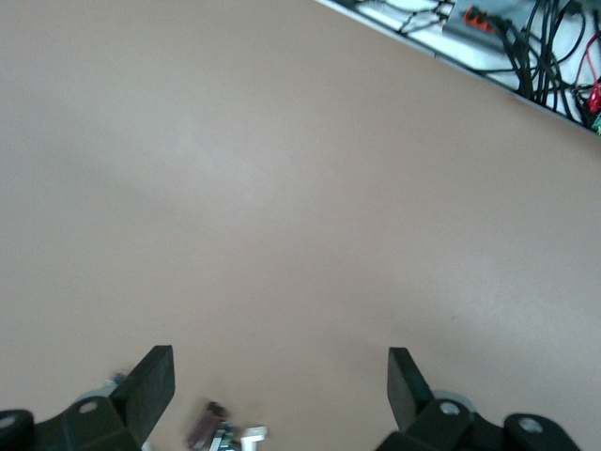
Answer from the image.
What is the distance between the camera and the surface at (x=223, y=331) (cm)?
about 51.4 centimetres

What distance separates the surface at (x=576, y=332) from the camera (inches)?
about 19.1 inches

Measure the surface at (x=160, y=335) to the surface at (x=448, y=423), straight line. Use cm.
about 49.7 centimetres

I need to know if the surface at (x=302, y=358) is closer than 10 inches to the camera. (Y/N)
N

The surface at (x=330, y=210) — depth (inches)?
about 19.8 inches

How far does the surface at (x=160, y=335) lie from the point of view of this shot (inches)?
about 20.4 inches

